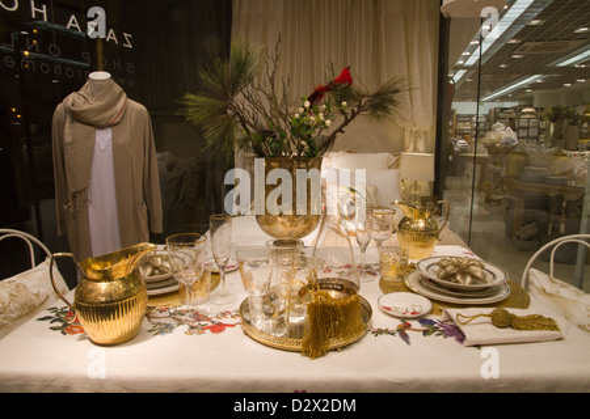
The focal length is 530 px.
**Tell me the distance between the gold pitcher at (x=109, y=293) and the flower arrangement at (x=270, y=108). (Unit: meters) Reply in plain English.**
The distance separating the gold pitcher at (x=109, y=293) and the flower arrangement at (x=270, y=108) is roughly 0.81 m.

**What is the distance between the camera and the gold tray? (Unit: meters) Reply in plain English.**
The distance from the camera to the gold tray is 1.17 m.

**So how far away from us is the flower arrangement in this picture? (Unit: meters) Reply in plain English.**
Along the camera's viewing axis, the flower arrangement is 1.71 m out.

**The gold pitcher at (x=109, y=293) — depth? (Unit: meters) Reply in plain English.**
The scene depth at the gold pitcher at (x=109, y=293) is 1.18 m.

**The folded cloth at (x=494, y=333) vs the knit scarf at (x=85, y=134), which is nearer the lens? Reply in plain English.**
When the folded cloth at (x=494, y=333) and the knit scarf at (x=85, y=134) are compared by distance to the camera, the closer is the folded cloth.

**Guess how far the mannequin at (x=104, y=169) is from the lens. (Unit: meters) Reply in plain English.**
The mannequin at (x=104, y=169) is at a depth of 2.53 m.

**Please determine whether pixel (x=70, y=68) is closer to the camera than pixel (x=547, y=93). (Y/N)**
Y

